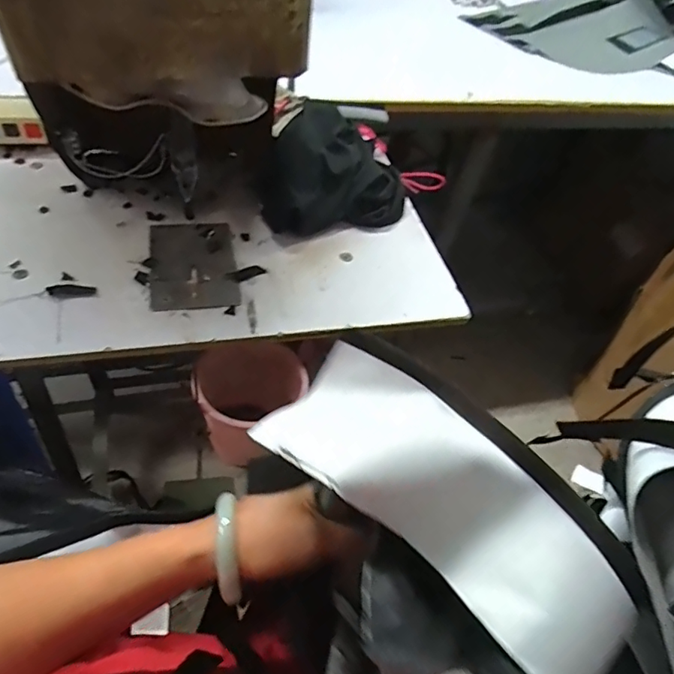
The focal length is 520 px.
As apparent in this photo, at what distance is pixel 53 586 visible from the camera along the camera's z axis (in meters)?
0.320

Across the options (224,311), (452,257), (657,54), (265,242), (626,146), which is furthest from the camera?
(452,257)

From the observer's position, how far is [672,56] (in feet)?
3.537

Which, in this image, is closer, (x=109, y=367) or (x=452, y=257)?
(x=109, y=367)

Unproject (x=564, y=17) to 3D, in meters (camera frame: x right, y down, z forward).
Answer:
(0.486, -0.684, 1.137)

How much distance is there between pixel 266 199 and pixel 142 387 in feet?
2.377

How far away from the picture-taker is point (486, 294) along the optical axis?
1.647 metres

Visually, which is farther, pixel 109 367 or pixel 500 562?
pixel 109 367

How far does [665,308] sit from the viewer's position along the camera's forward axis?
110.9 centimetres

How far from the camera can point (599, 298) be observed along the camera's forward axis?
1.495 metres

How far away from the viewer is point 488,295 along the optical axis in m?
1.645

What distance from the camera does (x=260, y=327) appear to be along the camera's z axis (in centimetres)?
54.8

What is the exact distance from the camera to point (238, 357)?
3.419 ft

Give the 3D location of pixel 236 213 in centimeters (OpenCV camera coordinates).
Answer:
(-12.7, -15.5, 65.2)

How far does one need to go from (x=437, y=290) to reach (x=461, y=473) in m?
0.360

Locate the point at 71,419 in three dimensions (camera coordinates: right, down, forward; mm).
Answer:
(-594, 186, 1146)

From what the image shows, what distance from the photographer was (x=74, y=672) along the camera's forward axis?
1.282 ft

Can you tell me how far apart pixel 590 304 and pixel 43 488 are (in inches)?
56.74

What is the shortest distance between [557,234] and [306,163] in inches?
43.12

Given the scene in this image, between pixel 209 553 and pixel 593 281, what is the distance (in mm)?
1443

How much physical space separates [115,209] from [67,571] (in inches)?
17.56

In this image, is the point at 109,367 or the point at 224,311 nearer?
the point at 224,311

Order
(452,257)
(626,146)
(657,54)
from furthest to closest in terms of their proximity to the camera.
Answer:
(452,257) → (626,146) → (657,54)
